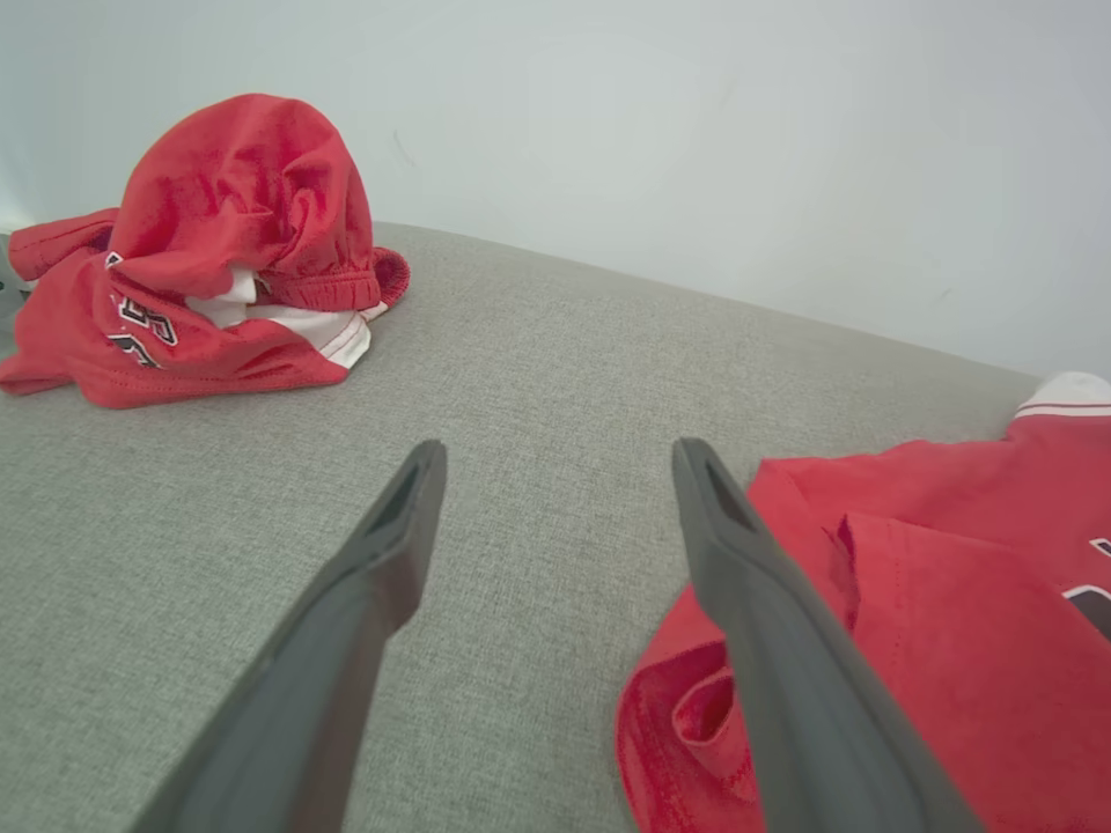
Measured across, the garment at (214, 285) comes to 12cm.
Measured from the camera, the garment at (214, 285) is 21cm away.
